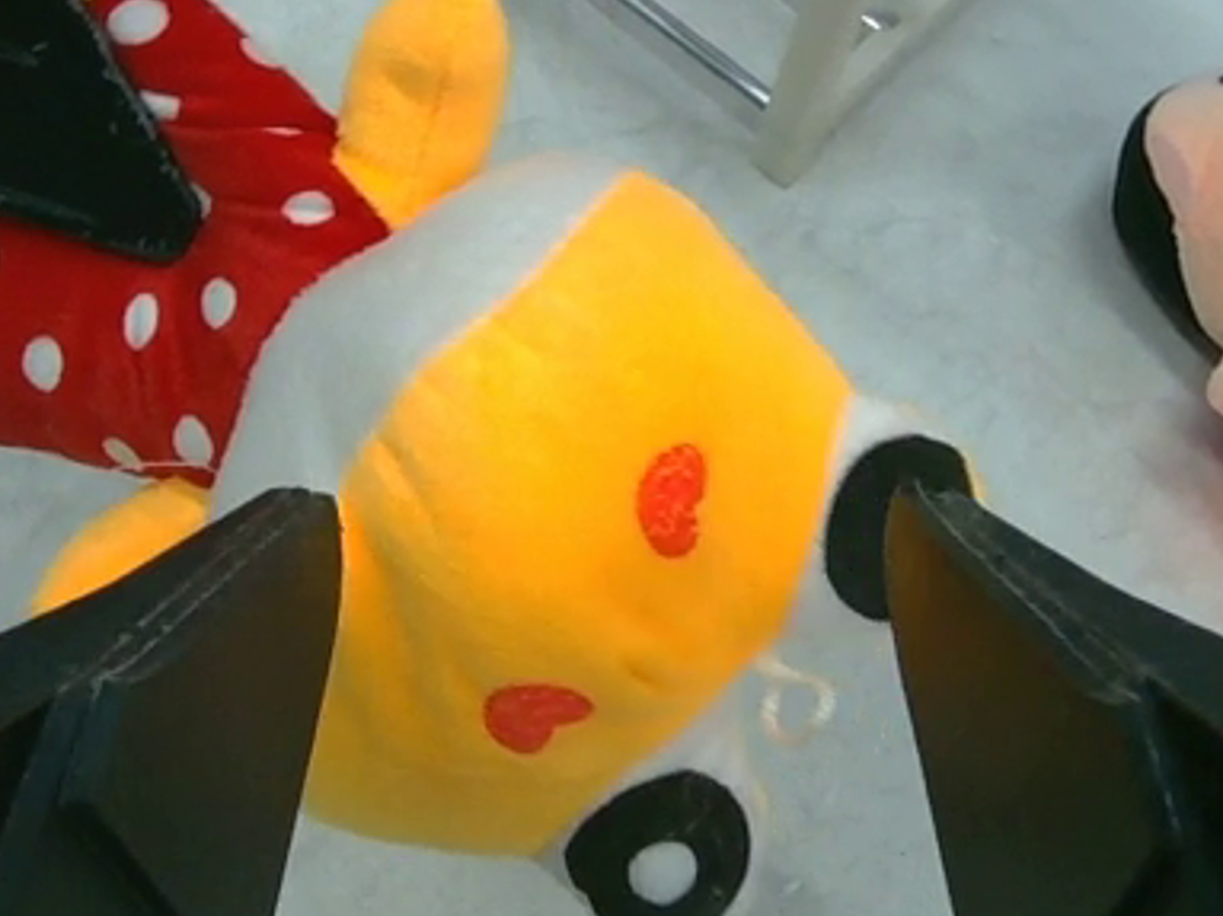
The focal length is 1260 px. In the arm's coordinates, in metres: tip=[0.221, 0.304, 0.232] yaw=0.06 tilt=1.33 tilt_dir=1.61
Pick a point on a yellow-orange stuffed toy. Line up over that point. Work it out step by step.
Yellow-orange stuffed toy: pixel (601, 470)
Spot straight below the gripper: (578, 535)
Offset right in the image ≈ 0.002 m
Offset up in the image ≈ 0.008 m
Image right, in the arm's axes = (cos(yaw), sin(yaw)) = (cos(0.06), sin(0.06)) = (0.998, 0.060)
Image up, in the arm's axes = (-sin(yaw), cos(yaw)) = (-0.060, 0.998)
Move = offset right * image right + offset up * image up = 0.002 * (0.998, 0.060) + 0.008 * (-0.060, 0.998) = (0.002, 0.008) m
Target = tip + move = (0.221, 0.304) + (0.002, 0.008) = (0.223, 0.312) m
Length of the move = sqrt(0.002^2 + 0.008^2) = 0.008 m
Already lined up (within 0.02 m)? 0.008 < 0.02, so yes
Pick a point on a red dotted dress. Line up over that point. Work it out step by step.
Red dotted dress: pixel (33, 343)
Spot straight below the gripper: (578, 535)
Offset right in the image ≈ -0.086 m
Offset up in the image ≈ 0.038 m
Image right, in the arm's axes = (cos(yaw), sin(yaw)) = (cos(0.06), sin(0.06)) = (0.998, 0.060)
Image up, in the arm's axes = (-sin(yaw), cos(yaw)) = (-0.060, 0.998)
Move = offset right * image right + offset up * image up = -0.086 * (0.998, 0.060) + 0.038 * (-0.060, 0.998) = (-0.088, 0.033) m
Target = tip + move = (0.221, 0.304) + (-0.088, 0.033) = (0.133, 0.337) m
Length of the move = sqrt((-0.088)^2 + 0.033^2) = 0.094 m
Already lined up (within 0.02 m)? 0.094 >= 0.02, so no
